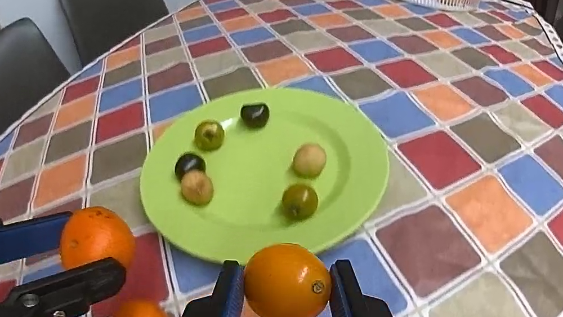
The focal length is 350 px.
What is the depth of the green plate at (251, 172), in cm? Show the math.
Real span ≈ 21.5 cm
Opposite edges: (141, 192), (387, 156)
Apparent span = √((387 − 141)² + (192 − 156)²) = 249 px
Distance = focal length × real span ÷ apparent span = 350 × 21.5 ÷ 249 = 30.2 cm
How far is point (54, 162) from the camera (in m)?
0.351
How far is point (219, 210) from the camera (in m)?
0.280
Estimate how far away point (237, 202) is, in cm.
28.6
